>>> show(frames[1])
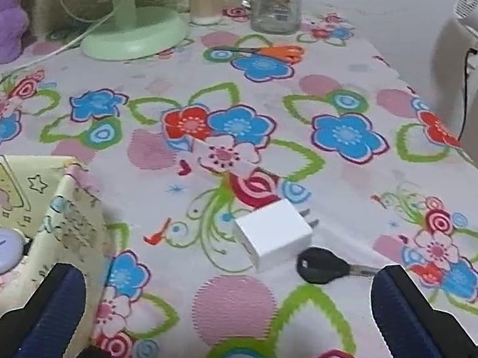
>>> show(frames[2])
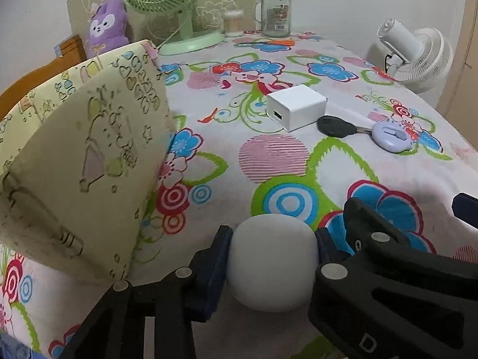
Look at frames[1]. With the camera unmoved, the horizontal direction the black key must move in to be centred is left.
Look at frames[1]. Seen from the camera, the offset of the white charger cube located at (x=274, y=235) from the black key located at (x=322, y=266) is 36 mm left, 25 mm up and 1 mm back.
